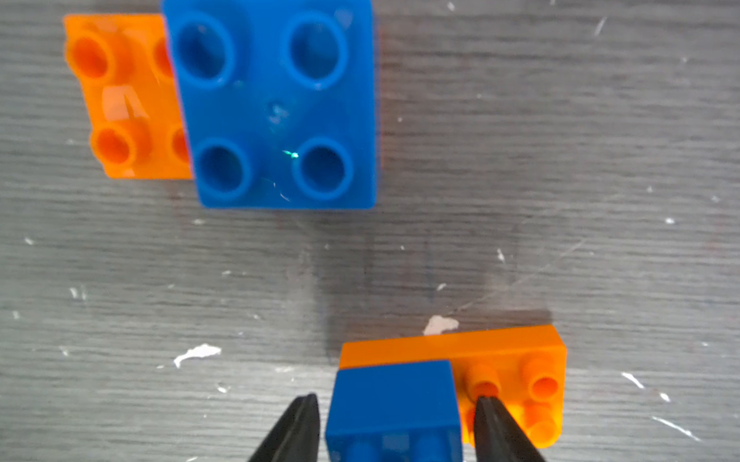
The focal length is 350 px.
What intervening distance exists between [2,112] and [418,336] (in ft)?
0.384

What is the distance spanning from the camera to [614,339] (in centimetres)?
9.7

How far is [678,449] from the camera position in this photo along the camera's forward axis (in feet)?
0.358

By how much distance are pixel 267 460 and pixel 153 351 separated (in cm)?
6.2

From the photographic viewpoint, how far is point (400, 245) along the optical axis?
9.4 centimetres

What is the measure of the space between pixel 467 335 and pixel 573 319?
0.031 metres

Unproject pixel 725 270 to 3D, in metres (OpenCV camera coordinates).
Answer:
(0.097, 0.010, 0.085)

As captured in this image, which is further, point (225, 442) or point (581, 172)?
point (225, 442)

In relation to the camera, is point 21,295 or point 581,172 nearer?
point 581,172

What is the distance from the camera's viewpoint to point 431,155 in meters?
0.084

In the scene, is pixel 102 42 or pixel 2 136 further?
pixel 2 136

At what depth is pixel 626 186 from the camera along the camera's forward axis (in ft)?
0.264

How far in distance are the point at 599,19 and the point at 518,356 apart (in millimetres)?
80

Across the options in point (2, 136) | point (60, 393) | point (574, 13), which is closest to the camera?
point (574, 13)

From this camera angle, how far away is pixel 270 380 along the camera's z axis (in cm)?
11.7

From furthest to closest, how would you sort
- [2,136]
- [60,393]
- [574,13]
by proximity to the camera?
[60,393]
[2,136]
[574,13]

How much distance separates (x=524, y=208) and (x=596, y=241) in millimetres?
22

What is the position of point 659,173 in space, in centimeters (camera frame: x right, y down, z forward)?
(7.2, -1.3, 7.8)

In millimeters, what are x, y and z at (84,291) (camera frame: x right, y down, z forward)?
(-81, 16, 112)

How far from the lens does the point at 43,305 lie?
0.115 meters

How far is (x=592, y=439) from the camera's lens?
0.112 meters

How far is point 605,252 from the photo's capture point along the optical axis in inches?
3.44

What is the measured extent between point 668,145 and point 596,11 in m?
0.035
